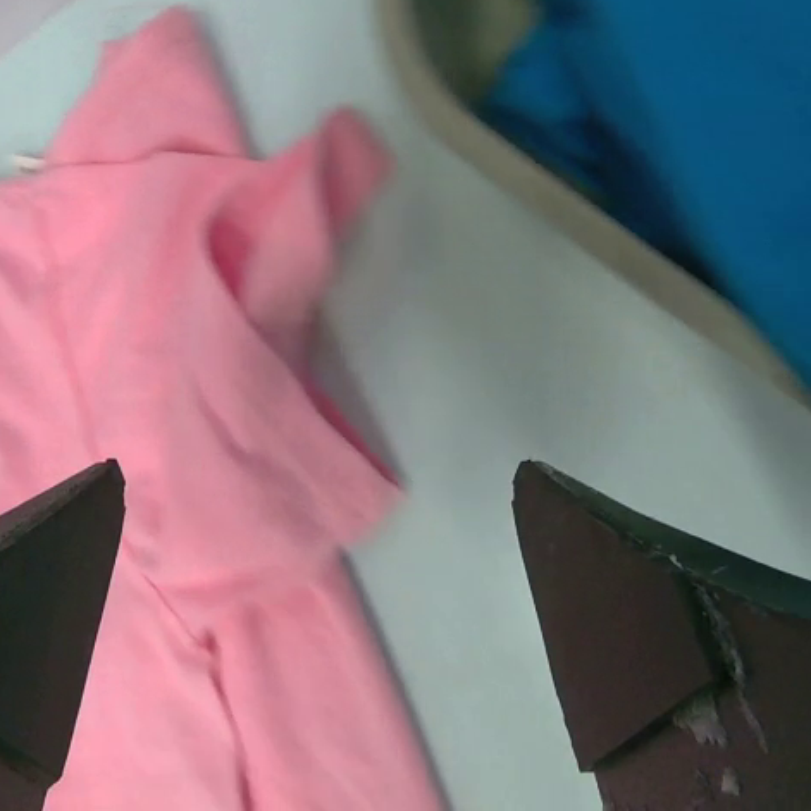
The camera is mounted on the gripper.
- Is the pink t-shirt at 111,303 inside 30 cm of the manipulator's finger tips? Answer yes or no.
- Yes
